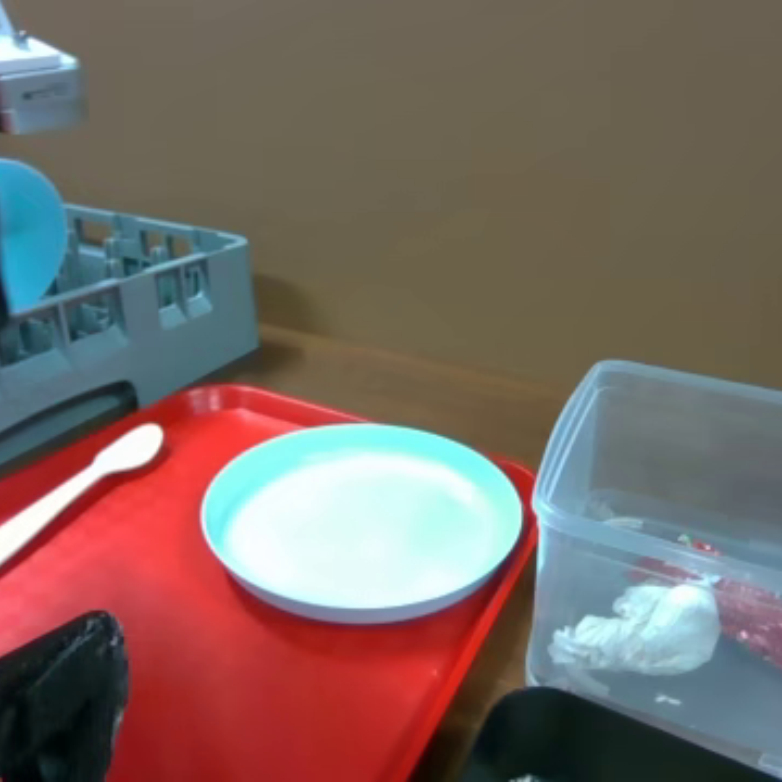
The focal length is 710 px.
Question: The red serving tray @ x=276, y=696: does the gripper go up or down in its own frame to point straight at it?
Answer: Down.

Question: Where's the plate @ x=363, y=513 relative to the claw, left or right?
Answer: Left.

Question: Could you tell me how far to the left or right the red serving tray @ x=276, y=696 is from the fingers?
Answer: 3.3 inches left.

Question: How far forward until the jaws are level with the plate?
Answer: About 11.3 inches.

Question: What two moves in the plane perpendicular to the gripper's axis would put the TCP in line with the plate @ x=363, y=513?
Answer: 2.5 inches left, 6.9 inches down.

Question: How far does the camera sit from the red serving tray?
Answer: About 12.0 inches.

